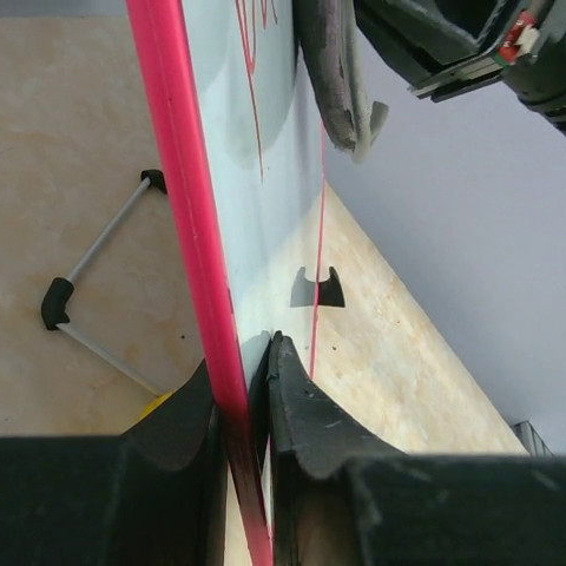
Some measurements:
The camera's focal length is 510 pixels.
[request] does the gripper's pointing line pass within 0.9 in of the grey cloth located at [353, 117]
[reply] No.
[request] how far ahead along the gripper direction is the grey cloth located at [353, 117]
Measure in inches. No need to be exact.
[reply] ~5 in.
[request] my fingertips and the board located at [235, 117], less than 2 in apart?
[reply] No.
